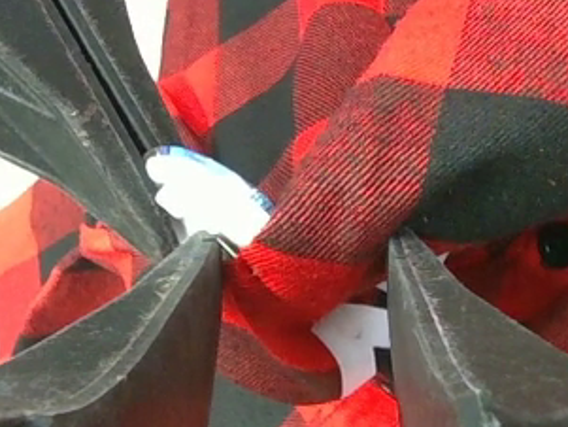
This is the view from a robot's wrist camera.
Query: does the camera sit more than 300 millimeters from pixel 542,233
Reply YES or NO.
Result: NO
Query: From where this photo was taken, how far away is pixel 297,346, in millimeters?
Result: Approx. 169 millimeters
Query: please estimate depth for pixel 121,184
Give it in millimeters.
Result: Approx. 147 millimeters
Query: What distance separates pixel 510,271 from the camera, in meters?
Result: Approx. 0.201 meters
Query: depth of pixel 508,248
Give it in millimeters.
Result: Approx. 203 millimeters
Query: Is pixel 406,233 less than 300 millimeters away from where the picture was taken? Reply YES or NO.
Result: YES
